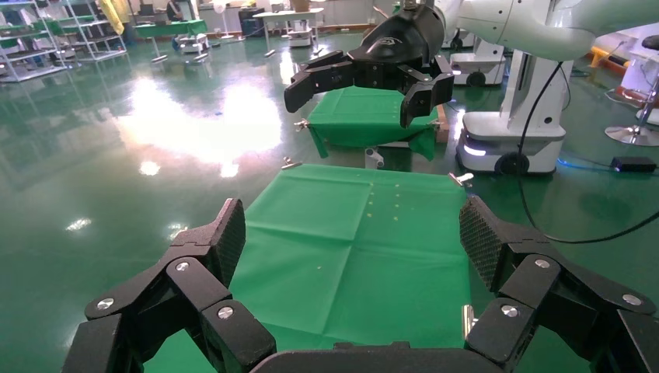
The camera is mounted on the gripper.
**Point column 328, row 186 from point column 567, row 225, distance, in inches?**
52.6

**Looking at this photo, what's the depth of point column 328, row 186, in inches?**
40.5

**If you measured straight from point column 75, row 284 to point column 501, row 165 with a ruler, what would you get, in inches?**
92.6

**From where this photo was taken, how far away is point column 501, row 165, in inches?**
81.4

